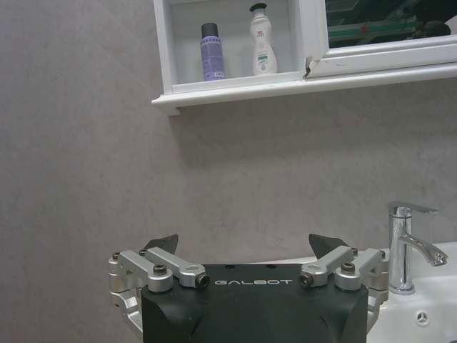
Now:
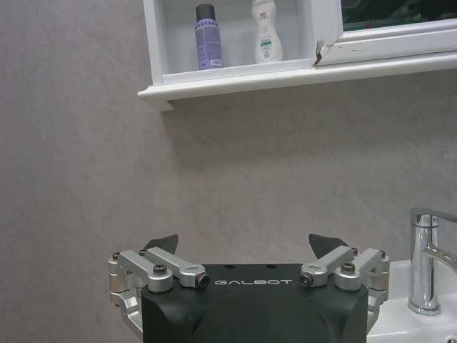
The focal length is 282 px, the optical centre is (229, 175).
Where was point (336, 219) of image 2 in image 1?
[325, 212]
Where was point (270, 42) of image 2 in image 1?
[266, 56]
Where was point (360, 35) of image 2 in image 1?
[343, 52]
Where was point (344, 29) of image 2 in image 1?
[330, 46]
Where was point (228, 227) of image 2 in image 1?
[229, 220]
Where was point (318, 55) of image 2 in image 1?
[307, 68]
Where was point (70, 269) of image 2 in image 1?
[86, 258]
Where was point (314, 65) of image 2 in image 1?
[304, 77]
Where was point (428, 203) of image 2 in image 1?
[406, 198]
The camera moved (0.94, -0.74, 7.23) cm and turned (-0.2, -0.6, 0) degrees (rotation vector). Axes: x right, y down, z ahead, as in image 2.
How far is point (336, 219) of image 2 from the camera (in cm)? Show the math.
Same point in image 1: (325, 212)
Lens distortion: small
Corrected for the turn = (325, 212) rotated by (0.2, 0.6, 0) degrees = (328, 211)
Parallax in x = 328 - 336 = -8 px, too small to triangulate
Depth by eye: about 59.6 cm
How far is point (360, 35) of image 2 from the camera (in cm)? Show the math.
Same point in image 1: (343, 52)
Lens distortion: small
Corrected for the turn = (343, 52) rotated by (0.2, 0.6, 0) degrees = (347, 50)
Parallax in y = 50 - 35 = 15 px
Pixels from centre = 50 - 175 = -125 px
Depth = (focal length * move down - pixels from centre * move ahead) / parallax = (282 * (-0.74) - (-125) * 7.23) / 15 = (-208.68 - (-903.75)) / 15 = 695.07 / 15 = 46.3 cm
